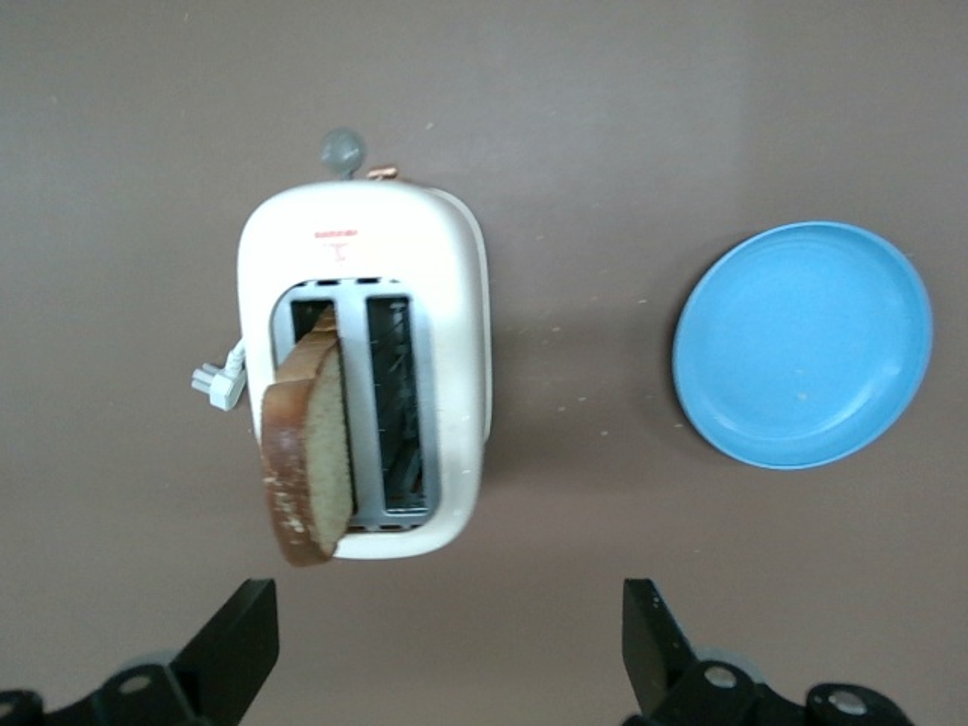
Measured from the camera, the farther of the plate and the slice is the plate.
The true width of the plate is 7.8 inches.
